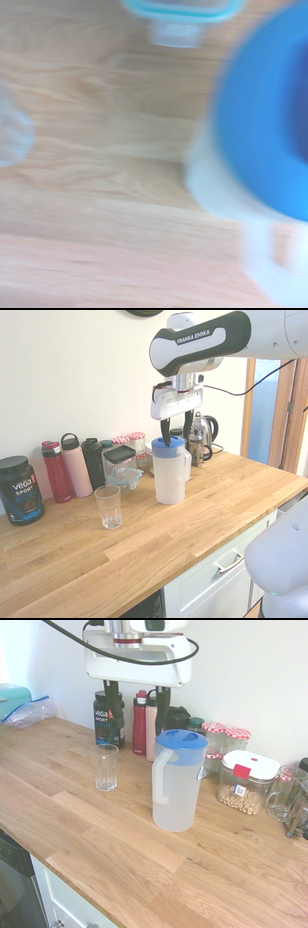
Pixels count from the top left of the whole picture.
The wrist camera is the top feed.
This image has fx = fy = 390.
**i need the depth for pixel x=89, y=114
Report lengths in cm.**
Approximately 44.1 centimeters.

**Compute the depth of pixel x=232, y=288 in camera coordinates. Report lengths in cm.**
About 41.5 centimeters.

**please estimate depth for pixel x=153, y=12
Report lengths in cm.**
Pixel x=153, y=12 sits about 39.2 centimeters away.

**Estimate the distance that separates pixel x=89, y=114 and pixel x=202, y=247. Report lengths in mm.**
It's about 193 millimeters.

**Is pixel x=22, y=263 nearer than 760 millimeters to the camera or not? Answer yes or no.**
yes

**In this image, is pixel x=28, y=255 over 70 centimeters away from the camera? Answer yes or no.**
no

